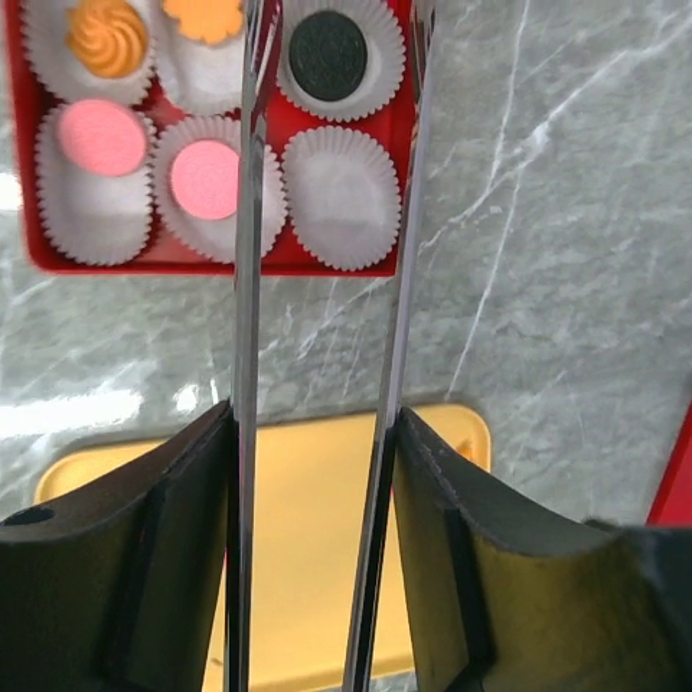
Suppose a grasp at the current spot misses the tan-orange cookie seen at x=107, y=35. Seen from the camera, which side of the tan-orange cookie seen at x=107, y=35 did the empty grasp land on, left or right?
right

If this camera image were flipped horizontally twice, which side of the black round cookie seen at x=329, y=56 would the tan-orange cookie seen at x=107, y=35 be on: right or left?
left

